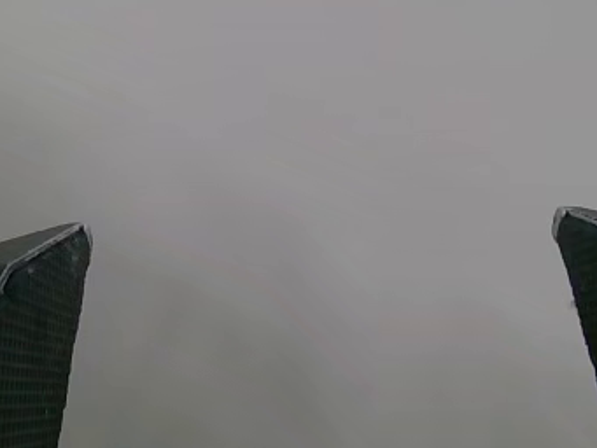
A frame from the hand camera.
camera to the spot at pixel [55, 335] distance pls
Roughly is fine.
9 cm
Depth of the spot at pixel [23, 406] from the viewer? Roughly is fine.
7 cm
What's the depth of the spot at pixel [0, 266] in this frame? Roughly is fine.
7 cm
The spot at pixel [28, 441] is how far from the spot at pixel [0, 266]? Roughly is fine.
2 cm
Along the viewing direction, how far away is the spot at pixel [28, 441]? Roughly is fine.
8 cm
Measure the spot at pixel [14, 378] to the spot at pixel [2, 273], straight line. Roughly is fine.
1 cm
